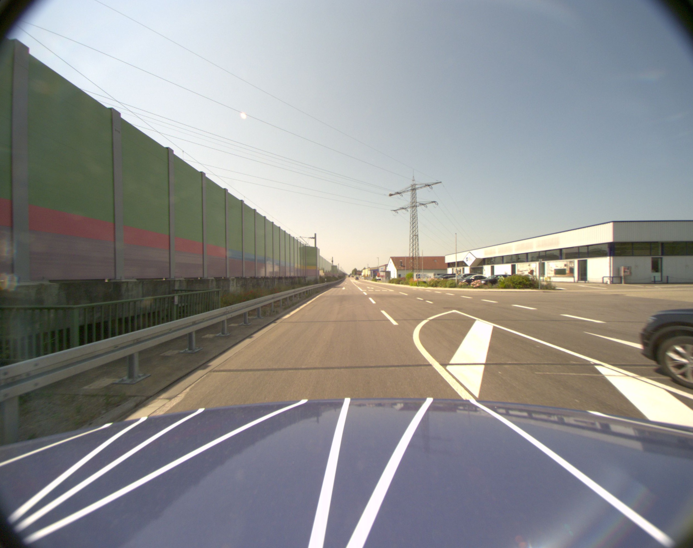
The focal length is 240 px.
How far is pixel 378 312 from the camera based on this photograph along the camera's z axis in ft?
32.6

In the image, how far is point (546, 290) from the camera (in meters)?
21.7

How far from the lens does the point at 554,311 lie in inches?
404

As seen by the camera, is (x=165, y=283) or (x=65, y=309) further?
(x=165, y=283)

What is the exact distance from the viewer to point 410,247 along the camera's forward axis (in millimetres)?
71663

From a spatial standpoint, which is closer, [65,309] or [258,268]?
[65,309]

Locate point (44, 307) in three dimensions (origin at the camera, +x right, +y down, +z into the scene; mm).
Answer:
(-5989, 603, 4810)

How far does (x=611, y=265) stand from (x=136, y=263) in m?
39.0

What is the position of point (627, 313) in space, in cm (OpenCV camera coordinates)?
(1161, 151, 1012)

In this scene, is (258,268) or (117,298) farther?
(258,268)

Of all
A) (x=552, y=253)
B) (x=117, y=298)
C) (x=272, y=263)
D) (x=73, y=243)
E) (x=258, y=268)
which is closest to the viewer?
(x=73, y=243)

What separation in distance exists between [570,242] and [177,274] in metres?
40.0

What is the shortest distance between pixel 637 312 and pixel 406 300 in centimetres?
958

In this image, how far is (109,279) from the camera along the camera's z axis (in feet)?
21.2

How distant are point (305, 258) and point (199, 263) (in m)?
26.4

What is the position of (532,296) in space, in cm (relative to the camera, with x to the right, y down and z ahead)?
(1280, 137, 1690)

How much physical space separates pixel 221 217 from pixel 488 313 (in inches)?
513

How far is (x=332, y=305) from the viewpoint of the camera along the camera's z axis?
1363cm

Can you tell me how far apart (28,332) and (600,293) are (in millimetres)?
27225

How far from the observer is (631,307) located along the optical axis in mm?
11659

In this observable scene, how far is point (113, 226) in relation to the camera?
21.5 feet

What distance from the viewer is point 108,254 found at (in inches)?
253

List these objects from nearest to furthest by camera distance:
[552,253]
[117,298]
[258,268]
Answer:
[117,298] → [258,268] → [552,253]
